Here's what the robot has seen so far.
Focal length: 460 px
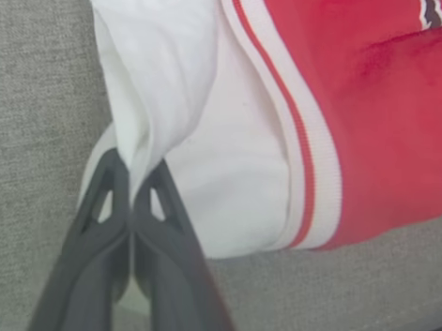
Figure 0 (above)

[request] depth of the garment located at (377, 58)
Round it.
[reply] approx. 0.20m
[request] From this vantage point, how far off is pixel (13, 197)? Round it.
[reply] approx. 0.15m
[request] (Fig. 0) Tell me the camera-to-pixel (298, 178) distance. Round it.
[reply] approx. 0.15m
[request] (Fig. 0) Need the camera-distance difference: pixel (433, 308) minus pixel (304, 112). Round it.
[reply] approx. 0.08m
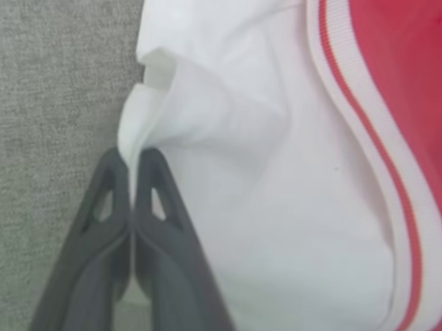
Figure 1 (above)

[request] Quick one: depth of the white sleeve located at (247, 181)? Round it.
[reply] approx. 0.14m
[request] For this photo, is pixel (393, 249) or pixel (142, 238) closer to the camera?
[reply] pixel (142, 238)
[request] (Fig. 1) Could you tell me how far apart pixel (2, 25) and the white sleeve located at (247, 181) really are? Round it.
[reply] approx. 0.09m
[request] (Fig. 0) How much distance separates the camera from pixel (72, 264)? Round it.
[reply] approx. 0.07m
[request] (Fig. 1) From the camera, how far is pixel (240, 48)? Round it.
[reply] approx. 0.15m
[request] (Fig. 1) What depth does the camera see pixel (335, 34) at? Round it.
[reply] approx. 0.15m
